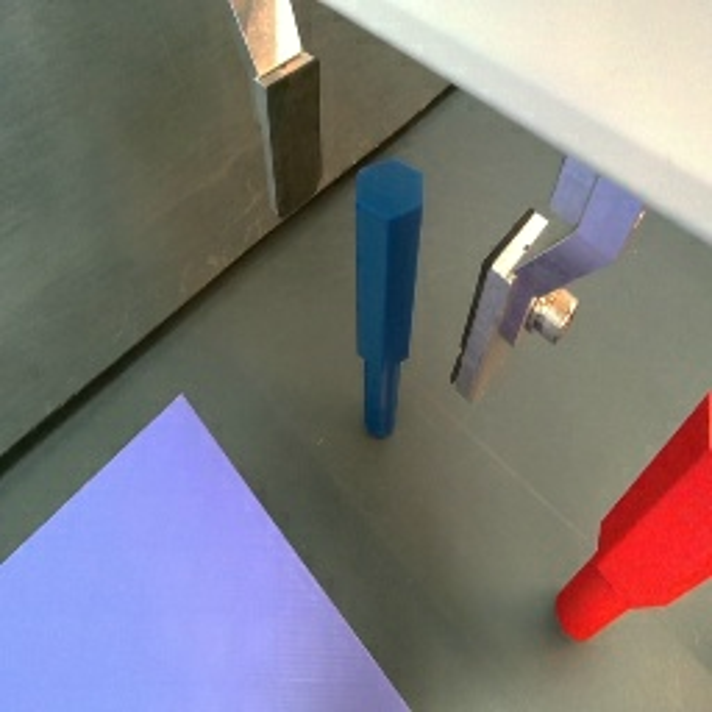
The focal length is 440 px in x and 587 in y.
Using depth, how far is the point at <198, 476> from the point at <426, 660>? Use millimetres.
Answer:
I get 97 millimetres.
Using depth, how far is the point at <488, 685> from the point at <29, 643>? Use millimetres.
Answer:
I get 146 millimetres.
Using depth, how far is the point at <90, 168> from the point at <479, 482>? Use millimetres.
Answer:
I get 218 millimetres.
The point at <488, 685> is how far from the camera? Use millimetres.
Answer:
It's about 156 millimetres away.
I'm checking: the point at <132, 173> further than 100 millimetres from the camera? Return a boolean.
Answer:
True
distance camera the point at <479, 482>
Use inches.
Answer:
Approximately 7.6 inches.
